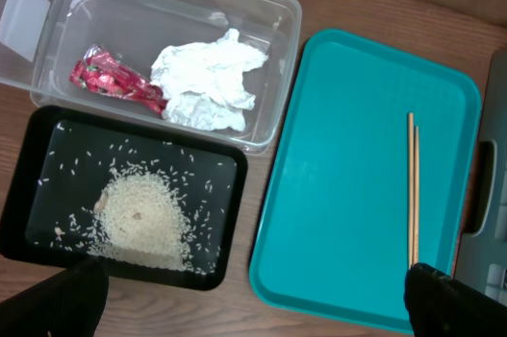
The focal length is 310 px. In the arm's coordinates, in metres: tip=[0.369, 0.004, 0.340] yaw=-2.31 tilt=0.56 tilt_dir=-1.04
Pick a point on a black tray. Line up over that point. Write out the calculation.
Black tray: at (41, 203)
Where the gripper would land: (211, 208)
Offset right in the picture ≈ -0.217 m
Offset up in the picture ≈ 0.006 m
Picture right, in the arm's axes = (cos(yaw), sin(yaw)) = (cos(-2.31), sin(-2.31)) = (-0.674, -0.739)
Picture up, in the arm's axes = (-sin(yaw), cos(yaw)) = (0.739, -0.674)
Move = offset right × picture right + offset up × picture up = -0.217 × (-0.674, -0.739) + 0.006 × (0.739, -0.674) = (0.151, 0.156) m
Goal = tip + move = (0.369, 0.004) + (0.151, 0.156) = (0.520, 0.160) m
Distance to move = √(0.151² + 0.156²) = 0.217 m
Already lined up (within 0.02 m)? 0.217 ≥ 0.02, so no
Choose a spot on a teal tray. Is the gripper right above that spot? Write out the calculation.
Teal tray: at (328, 263)
Where the gripper would land: (211, 208)
Offset right in the picture ≈ 0.172 m
Offset up in the picture ≈ -0.080 m
Picture right, in the arm's axes = (cos(yaw), sin(yaw)) = (cos(-2.31), sin(-2.31)) = (-0.674, -0.739)
Picture up, in the arm's axes = (-sin(yaw), cos(yaw)) = (0.739, -0.674)
Move = offset right × picture right + offset up × picture up = 0.172 × (-0.674, -0.739) + (-0.080) × (0.739, -0.674) = (-0.175, -0.073) m
Goal = tip + move = (0.369, 0.004) + (-0.175, -0.073) = (0.194, -0.069) m
Distance to move = √((-0.175)² + (-0.073)²) = 0.190 m
Lined up (within 0.02 m)? 0.190 ≥ 0.02, so no
